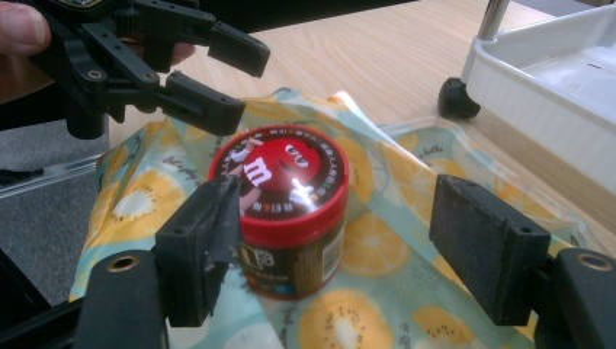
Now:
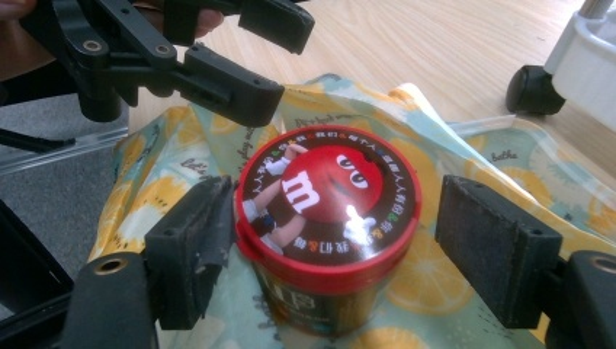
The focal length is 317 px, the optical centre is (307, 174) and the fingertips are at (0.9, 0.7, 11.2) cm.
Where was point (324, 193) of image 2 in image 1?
[275, 171]
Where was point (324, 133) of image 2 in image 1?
[276, 130]
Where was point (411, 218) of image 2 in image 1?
[340, 186]
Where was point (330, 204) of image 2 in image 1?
[280, 178]
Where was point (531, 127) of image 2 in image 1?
[448, 125]
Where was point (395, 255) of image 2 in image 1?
[329, 211]
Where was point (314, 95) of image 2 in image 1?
[270, 104]
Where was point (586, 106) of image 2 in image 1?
[492, 110]
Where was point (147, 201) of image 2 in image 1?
[136, 188]
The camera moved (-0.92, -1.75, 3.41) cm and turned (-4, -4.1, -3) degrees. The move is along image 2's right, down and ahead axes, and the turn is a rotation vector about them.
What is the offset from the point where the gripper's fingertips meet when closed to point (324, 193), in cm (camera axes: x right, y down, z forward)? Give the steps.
In image 1: (275, 171)
Lens distortion: small
With the camera's turn undone = (275, 171) rotated by (4, 4.1, 3) degrees = (299, 148)
Parallax in y = 148 - 193 = -45 px
Pixels from centre = 148 - 174 = -26 px
Depth = (focal length * move down - pixels from centre * move ahead) / parallax = (317 * (-1.75) - (-26) * 3.41) / (-45) = (-554.75 - (-88.66)) / (-45) = -466.09 / (-45) = 10.4 cm
Right of the camera = (x - centre x) * depth / focal length = (324 - 307) * 10.4 / 317 = 0.6 cm
Down from the camera = (y - centre y) * depth / focal length = (193 - 174) * 10.4 / 317 = 0.6 cm
Offset = (right, down, depth) - fingertips = (0.6, 0.6, 10.4) - (0.9, 0.7, 11.2) = (-0.3, -0.1, -0.8) cm
Between the fingers? yes
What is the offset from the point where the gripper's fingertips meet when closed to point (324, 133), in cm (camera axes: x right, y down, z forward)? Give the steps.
In image 1: (276, 130)
Lens distortion: small
With the camera's turn undone = (276, 130) rotated by (4, 4.1, 3) degrees = (301, 106)
Parallax in y = 106 - 133 = -27 px
Pixels from centre = 106 - 174 = -68 px
Depth = (focal length * move down - pixels from centre * move ahead) / parallax = (317 * (-1.75) - (-68) * 3.41) / (-27) = (-554.75 - (-231.88)) / (-27) = -322.87 / (-27) = 12.0 cm
Right of the camera = (x - centre x) * depth / focal length = (324 - 307) * 12.0 / 317 = 0.6 cm
Down from the camera = (y - centre y) * depth / focal length = (133 - 174) * 12.0 / 317 = -1.6 cm
Offset = (right, down, depth) - fingertips = (0.6, -1.6, 12.0) - (0.9, 0.7, 11.2) = (-0.3, -2.3, 0.8) cm
Between the fingers? no
